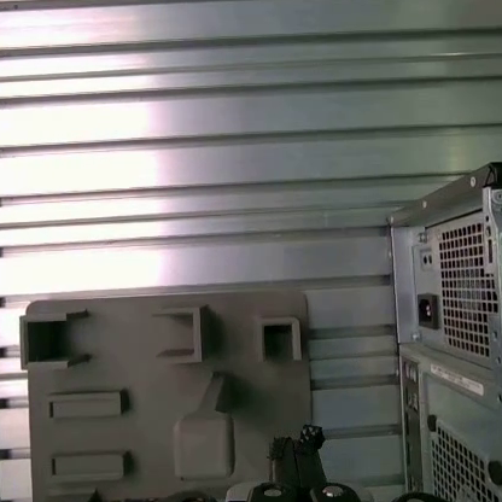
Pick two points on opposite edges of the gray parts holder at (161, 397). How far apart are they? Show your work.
Real span ≈ 21.6 cm
Edges: (31, 428), (310, 416)
Span in the image = √((310 − 31)² + (428 − 416)²) = 279 px
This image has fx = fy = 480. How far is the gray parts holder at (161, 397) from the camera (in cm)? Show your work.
Depth = focal length × real span / span in the image = 480 × 21.6 / 279 = 37.2 cm
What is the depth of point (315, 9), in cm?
38.8
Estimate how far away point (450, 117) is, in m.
0.39
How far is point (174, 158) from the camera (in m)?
0.38
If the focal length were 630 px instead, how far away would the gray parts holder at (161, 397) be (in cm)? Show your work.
Depth = focal length × real span / span in the image = 630 × 21.6 / 279 = 48.8 cm
